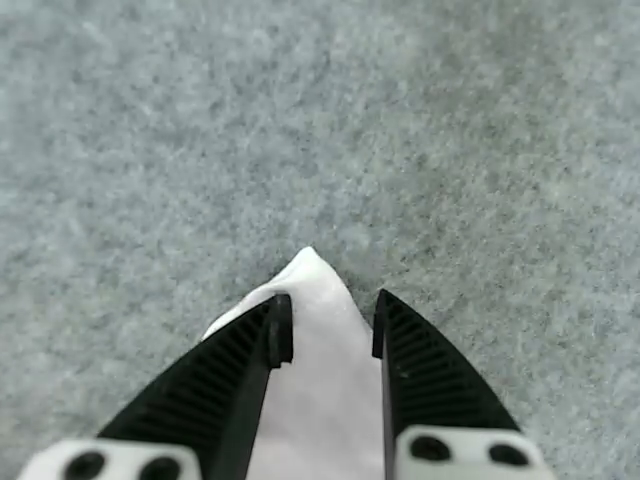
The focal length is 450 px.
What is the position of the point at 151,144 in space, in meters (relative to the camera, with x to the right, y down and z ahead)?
(-0.036, -0.020, 0.104)

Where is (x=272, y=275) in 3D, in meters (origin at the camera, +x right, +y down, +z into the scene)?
(-0.009, 0.011, 0.118)

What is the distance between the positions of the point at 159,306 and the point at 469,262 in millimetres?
85

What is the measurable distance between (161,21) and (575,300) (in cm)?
13.9

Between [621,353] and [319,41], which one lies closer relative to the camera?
[319,41]

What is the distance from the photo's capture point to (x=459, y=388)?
0.091 m

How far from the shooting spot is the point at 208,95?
10.4 cm

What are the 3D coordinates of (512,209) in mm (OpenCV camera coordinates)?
(58, -7, 130)

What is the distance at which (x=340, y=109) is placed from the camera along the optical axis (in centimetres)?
11.2

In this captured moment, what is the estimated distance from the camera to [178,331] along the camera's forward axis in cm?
11.5

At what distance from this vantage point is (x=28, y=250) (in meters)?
0.104

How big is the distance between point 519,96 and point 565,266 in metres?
0.054

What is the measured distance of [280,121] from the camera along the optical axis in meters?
0.109

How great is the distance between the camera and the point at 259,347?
108mm

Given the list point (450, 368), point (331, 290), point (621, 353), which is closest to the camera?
point (450, 368)

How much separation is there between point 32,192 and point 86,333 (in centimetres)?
3.5

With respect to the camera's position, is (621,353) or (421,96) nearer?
(421,96)

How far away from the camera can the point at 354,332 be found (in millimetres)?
123

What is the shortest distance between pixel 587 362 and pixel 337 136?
112mm

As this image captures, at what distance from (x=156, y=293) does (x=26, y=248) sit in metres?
0.030

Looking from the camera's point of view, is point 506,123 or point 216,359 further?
point 506,123

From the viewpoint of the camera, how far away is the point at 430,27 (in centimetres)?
11.3

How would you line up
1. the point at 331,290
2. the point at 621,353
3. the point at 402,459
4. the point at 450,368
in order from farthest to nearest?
1. the point at 621,353
2. the point at 331,290
3. the point at 450,368
4. the point at 402,459
